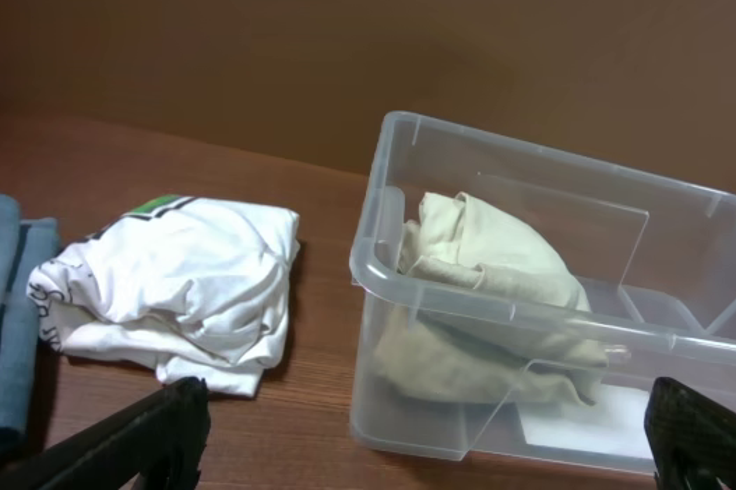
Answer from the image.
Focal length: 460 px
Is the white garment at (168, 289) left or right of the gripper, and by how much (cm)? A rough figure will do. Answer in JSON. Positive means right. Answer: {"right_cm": -16}
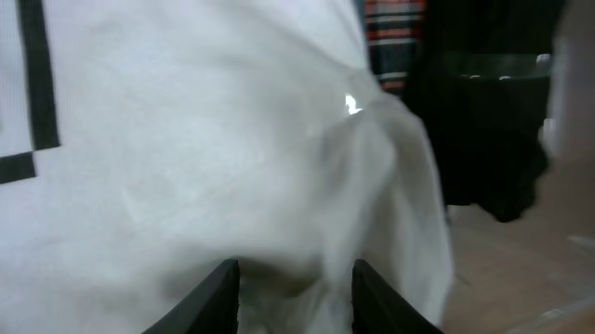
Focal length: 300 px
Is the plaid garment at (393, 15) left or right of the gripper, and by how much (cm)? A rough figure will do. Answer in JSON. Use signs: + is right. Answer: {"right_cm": 6}
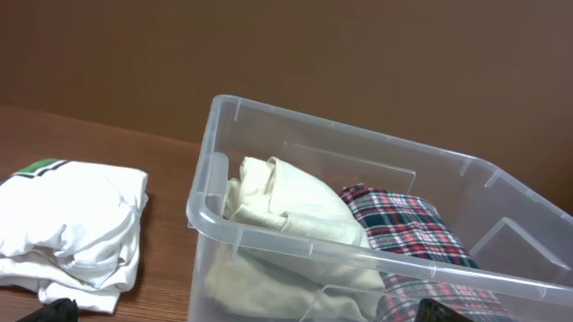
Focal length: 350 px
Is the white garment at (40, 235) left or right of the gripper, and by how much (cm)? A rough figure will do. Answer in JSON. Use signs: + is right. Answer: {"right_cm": -17}
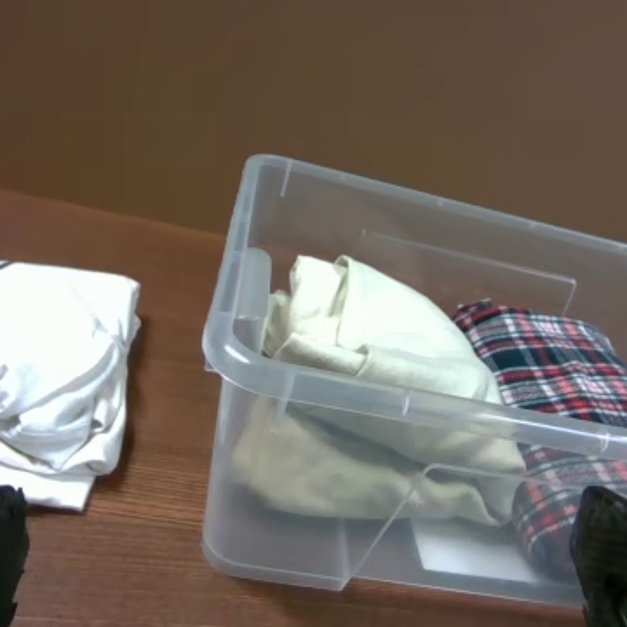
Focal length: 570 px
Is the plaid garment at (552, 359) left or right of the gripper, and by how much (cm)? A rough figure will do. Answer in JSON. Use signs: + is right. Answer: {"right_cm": 18}
